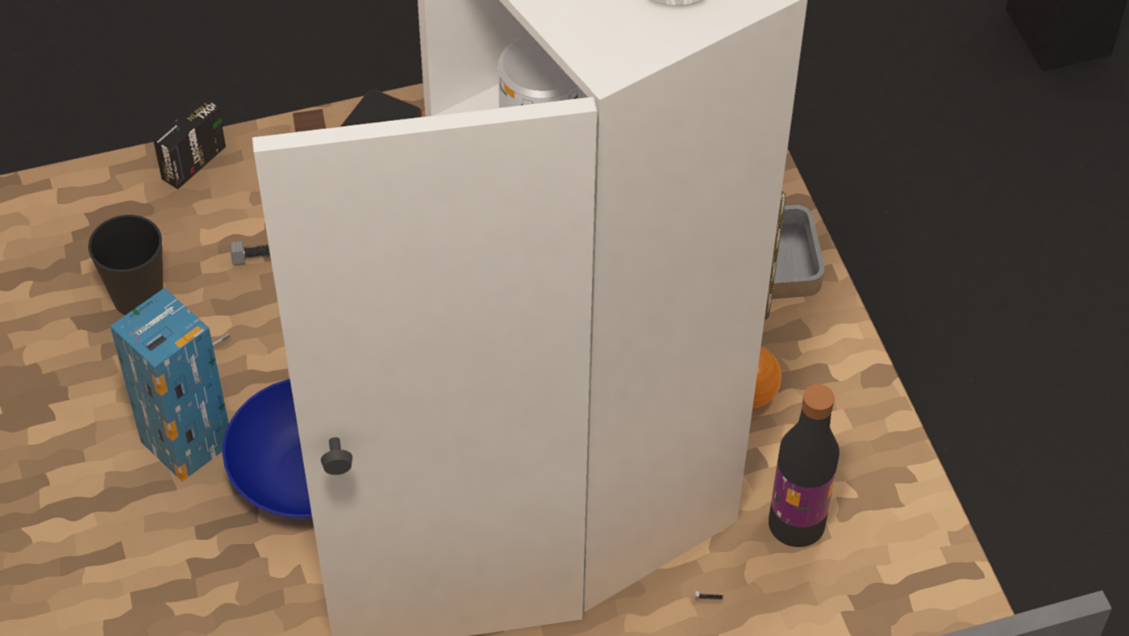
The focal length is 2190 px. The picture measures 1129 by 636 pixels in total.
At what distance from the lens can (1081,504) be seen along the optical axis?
3316mm

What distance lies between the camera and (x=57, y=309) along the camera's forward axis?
2.45m

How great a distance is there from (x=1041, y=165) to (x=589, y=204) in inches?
86.09

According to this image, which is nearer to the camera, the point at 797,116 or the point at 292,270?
the point at 292,270

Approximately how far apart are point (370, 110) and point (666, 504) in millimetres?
716

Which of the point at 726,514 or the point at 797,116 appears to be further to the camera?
the point at 797,116

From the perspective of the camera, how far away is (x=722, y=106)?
1718mm

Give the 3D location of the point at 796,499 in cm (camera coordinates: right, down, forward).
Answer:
(23.4, 18.2, 220.4)

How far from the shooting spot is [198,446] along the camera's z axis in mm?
2299

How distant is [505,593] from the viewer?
7.059ft

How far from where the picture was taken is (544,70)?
71.86 inches

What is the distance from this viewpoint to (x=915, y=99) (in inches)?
150.10

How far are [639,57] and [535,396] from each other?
37.2 centimetres

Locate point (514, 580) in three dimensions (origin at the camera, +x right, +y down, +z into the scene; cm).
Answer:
(-4.9, 25.6, 213.4)

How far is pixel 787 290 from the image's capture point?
2.46 m

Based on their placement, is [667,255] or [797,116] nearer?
[667,255]

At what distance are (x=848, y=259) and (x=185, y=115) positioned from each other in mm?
1404

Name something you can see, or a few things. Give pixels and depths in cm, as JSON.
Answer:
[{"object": "box", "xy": [189, 143], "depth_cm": 253.1}]
